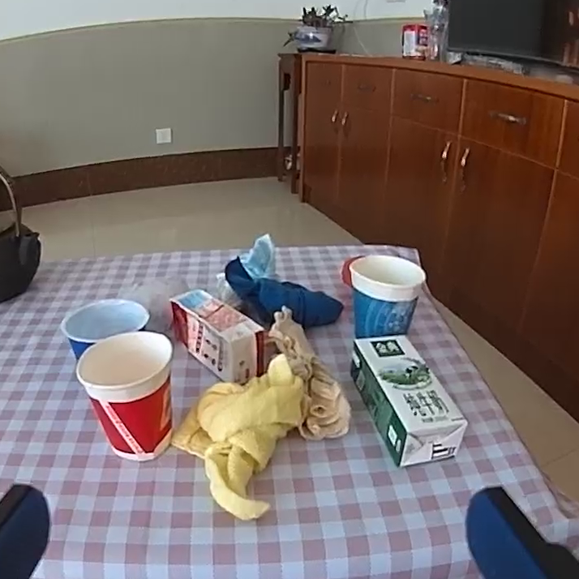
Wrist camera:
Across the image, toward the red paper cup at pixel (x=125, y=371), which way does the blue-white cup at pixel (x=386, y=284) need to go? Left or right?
left

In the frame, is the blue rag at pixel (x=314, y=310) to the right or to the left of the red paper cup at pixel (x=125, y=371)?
right

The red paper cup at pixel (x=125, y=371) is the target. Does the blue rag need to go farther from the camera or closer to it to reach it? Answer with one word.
closer

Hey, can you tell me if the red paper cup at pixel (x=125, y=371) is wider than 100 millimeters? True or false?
false

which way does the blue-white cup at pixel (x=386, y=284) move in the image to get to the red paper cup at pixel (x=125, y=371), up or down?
down

